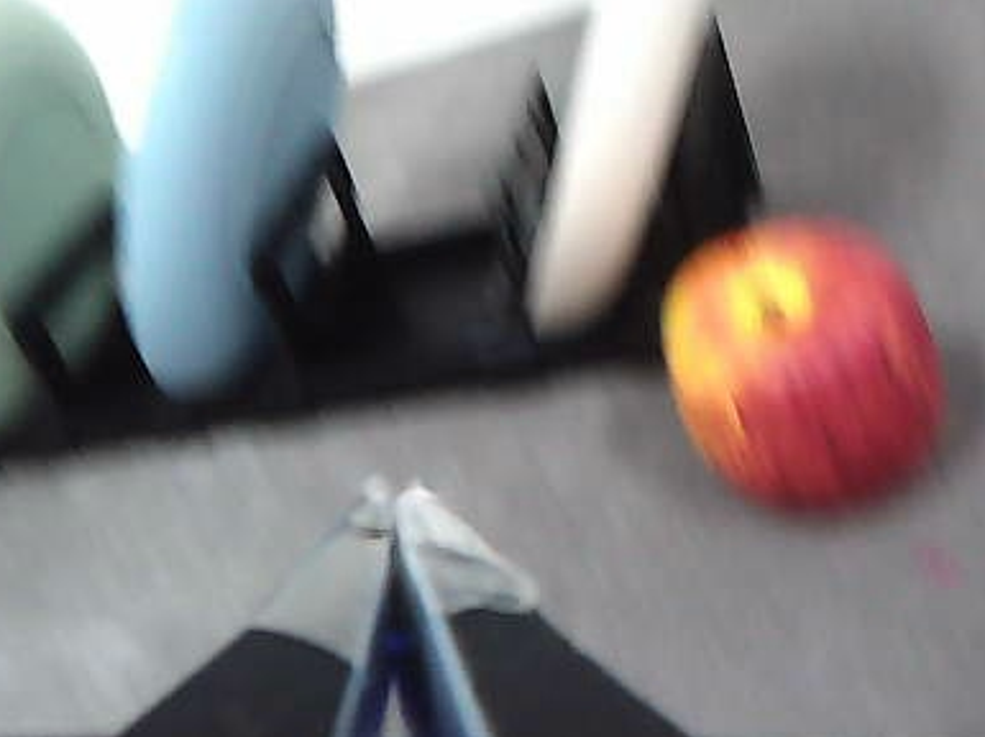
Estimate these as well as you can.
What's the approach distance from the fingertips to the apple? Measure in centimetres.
It's 17.9 cm.
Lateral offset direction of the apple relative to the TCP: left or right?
Confirmed: right.
